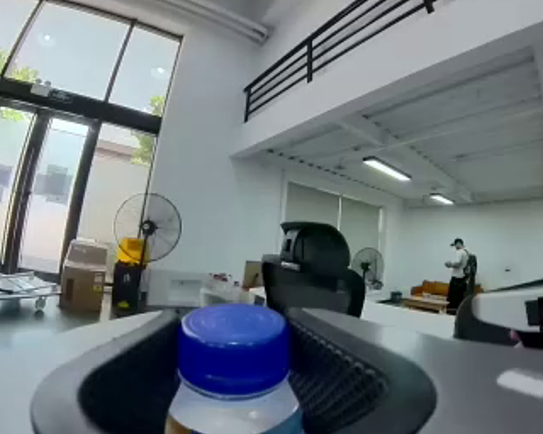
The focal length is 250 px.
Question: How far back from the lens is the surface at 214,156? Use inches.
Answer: Depth: 158.1 in.

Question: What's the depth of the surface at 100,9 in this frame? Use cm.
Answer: The depth is 290.5 cm.

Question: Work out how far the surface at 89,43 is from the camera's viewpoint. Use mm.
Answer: It's roughly 2934 mm from the lens.

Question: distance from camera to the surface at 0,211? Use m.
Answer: Looks like 2.346 m.

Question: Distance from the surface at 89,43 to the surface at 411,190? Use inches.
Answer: The distance is about 302.1 in.

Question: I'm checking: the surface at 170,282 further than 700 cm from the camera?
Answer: no

